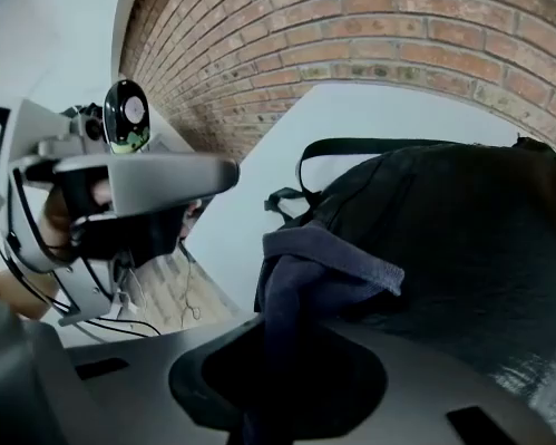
Query: Need depth of the dark cloth @ column 311, row 268 from the camera. Give it in m. Digits only.
Result: 0.10
Query: In this picture, how far from the camera is point column 337, row 193 in m? Digits only.
Result: 0.20
Query: Point column 391, row 177 further away than point column 391, row 141? Yes or no?
Result: No
Query: What depth would a depth sensor at the camera report for point column 241, row 264 in m? Digits only.
Result: 0.26
Query: For this image, determine the depth of point column 216, row 262. Give it in m. Digits only.
Result: 0.28
